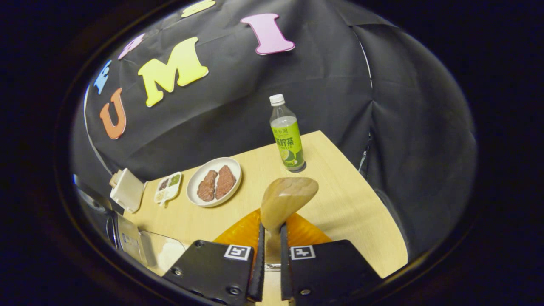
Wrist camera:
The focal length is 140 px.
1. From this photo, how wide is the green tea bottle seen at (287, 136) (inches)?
2.3in.
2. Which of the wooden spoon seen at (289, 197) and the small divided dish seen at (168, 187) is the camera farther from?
The small divided dish.
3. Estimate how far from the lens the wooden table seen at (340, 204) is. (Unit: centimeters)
24.3cm.
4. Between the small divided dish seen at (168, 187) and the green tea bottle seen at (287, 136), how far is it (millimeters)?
512mm.
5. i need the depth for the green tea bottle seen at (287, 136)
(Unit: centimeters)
29.0cm.
